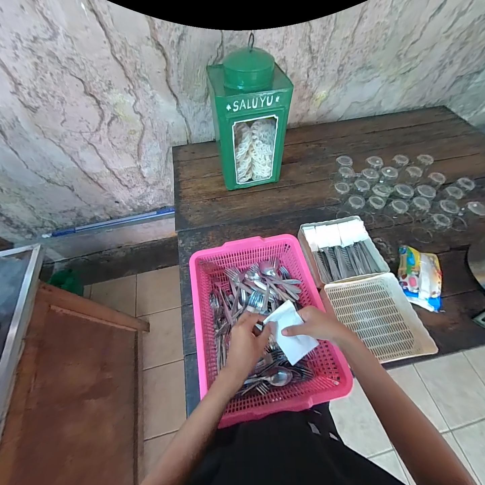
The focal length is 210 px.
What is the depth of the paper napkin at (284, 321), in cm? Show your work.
Edges: (275, 310), (305, 356)
Real span ≈ 11.3 cm
Span in pixels = sqrt((305 - 275)^2 + (356 - 310)^2) = 55 px
Depth = focal length * real span / span in pixels = 210 * 11.3 / 55 = 43.1 cm
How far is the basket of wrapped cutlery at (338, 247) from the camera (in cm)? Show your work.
Edges: (300, 226), (389, 271)
Real span ≈ 32.7 cm
Span in pixels = sqrt((389 - 300)^2 + (271 - 226)^2) = 100 px
Depth = focal length * real span / span in pixels = 210 * 32.7 / 100 = 68.7 cm
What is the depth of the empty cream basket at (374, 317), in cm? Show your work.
Edges: (324, 286), (437, 352)
Real span ≈ 36.7 cm
Span in pixels = sqrt((437 - 324)^2 + (352 - 286)^2) = 131 px
Depth = focal length * real span / span in pixels = 210 * 36.7 / 131 = 58.8 cm
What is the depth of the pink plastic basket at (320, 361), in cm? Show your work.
Edges: (242, 239), (280, 411)
Real span ≈ 46.6 cm
Span in pixels = sqrt((280 - 242)^2 + (411 - 239)^2) = 176 px
Depth = focal length * real span / span in pixels = 210 * 46.6 / 176 = 55.6 cm
